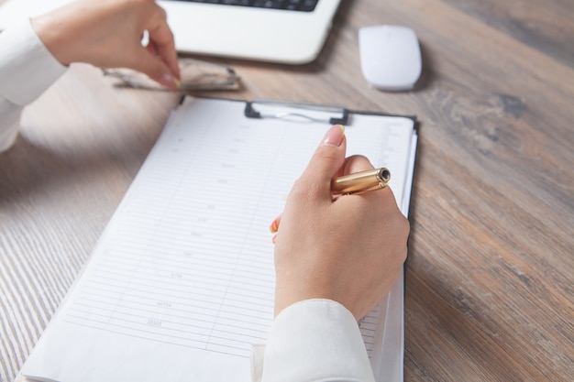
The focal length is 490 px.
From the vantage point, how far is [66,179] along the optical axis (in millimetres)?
608

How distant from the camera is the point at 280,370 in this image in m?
0.38

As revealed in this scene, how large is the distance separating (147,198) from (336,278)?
0.26 meters

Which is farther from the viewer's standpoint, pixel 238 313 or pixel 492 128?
pixel 492 128

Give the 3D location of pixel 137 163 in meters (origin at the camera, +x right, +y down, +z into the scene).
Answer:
(-0.19, -0.03, 0.62)

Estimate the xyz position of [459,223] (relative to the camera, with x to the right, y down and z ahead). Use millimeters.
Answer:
(184, 34, 523)

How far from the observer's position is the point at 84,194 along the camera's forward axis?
1.93 feet

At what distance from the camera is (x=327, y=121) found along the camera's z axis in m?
0.63

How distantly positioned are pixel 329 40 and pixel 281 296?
0.48 meters

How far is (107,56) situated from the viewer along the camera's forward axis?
65 centimetres

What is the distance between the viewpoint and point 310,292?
404 mm

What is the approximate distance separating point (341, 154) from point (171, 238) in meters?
0.20

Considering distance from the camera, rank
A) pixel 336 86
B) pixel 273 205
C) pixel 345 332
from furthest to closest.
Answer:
pixel 336 86, pixel 273 205, pixel 345 332

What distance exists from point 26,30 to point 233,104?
0.28m

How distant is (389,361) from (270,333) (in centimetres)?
11

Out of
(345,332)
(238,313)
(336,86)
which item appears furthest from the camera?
(336,86)

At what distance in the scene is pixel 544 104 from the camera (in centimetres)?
64

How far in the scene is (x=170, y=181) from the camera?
0.58 m

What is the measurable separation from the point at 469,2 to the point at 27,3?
728 mm

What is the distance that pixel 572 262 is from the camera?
483 millimetres

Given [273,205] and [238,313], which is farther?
[273,205]

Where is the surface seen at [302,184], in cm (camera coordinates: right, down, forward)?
(1, -1, 45)

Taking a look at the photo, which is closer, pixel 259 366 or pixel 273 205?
pixel 259 366
